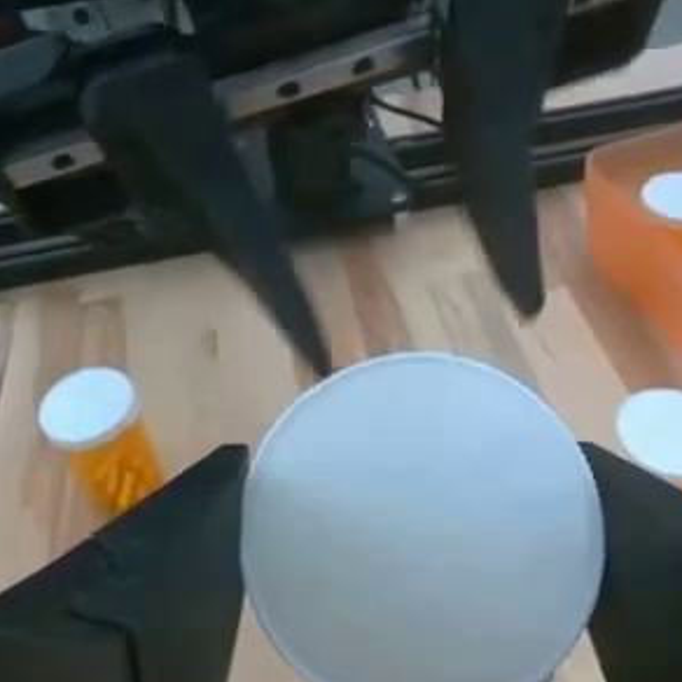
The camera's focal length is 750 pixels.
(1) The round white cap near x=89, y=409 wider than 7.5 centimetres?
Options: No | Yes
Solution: No
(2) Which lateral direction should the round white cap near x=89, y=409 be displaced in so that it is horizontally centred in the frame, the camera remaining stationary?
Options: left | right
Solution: right
